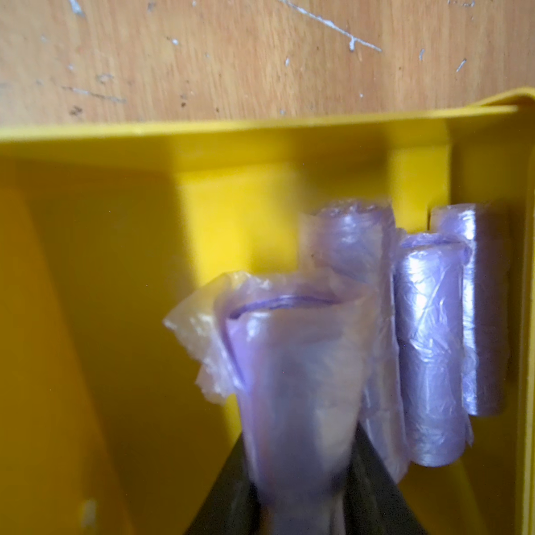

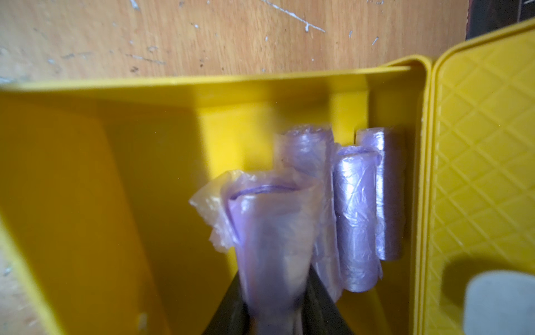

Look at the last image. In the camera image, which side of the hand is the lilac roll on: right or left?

right

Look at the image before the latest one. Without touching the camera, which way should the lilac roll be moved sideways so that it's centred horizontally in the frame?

left

